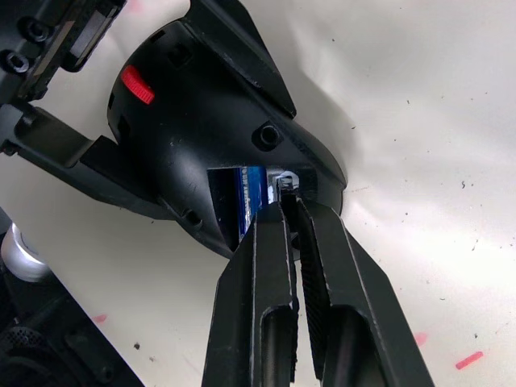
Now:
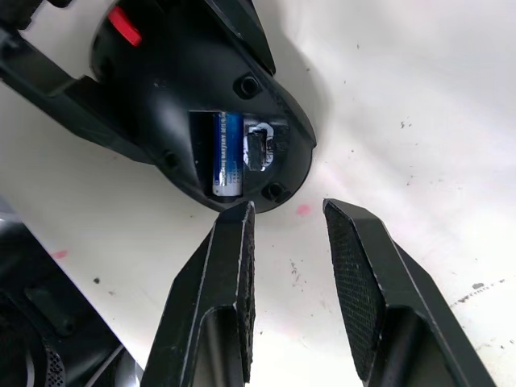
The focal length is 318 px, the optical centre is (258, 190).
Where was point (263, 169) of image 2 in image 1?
moved
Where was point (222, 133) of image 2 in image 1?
[245, 186]
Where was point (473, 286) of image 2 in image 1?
out of view
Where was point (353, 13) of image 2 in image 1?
[374, 45]
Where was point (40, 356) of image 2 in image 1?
out of view
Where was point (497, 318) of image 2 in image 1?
out of view
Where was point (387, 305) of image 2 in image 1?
on the gripper
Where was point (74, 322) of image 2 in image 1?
[112, 368]
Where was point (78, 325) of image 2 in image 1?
[116, 371]
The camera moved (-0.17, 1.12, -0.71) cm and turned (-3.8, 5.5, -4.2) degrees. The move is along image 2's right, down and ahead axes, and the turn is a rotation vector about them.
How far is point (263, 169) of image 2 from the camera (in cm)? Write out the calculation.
Match in image 1: it moved, so can't triangulate
Depth ≈ 12.5 cm
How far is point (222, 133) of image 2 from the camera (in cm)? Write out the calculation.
Match in image 1: (245, 186)
Lens distortion: small
Without the rotation = (245, 186) rotated by (3.8, -5.5, 4.2) degrees = (215, 163)
Shift in y = 163 - 133 = 30 px
Pixels from centre = 163 - 190 = -27 px
Depth = (focal length * move down - pixels from centre * move ahead) / shift = (318 * 1.12 - (-27) * (-0.71)) / 30 = (356.16 - 19.17) / 30 = 336.99 / 30 = 11.2 cm
